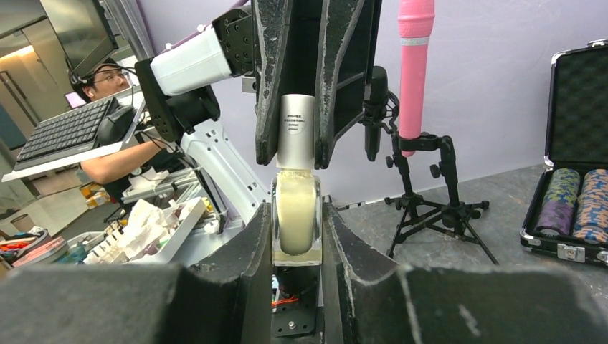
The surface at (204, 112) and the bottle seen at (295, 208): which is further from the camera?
The surface at (204, 112) sits farther back.
